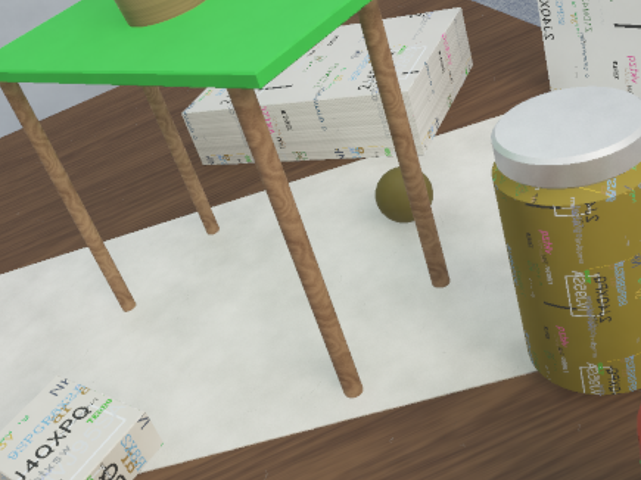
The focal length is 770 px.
- the box at [71, 454] to the jar at [588, 237] dist: 29 centimeters
- distance camera to the jar at [588, 237]: 33 centimeters
- camera depth of the box at [71, 454]: 41 centimeters
- spatial distance pixel [332, 308] to pixel [156, 380]: 15 centimeters
- pixel [332, 308] camera distance: 40 centimeters
- pixel [156, 380] distance to camera: 49 centimeters
